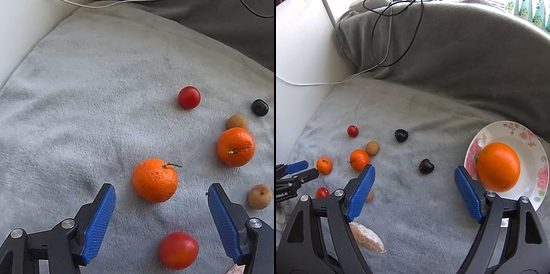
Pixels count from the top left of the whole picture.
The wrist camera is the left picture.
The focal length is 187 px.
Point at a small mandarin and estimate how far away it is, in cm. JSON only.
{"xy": [154, 181], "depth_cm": 13.9}
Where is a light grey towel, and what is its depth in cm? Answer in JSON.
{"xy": [59, 118], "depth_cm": 16.3}
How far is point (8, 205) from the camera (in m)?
0.117
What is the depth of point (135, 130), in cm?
18.1
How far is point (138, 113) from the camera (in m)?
0.189
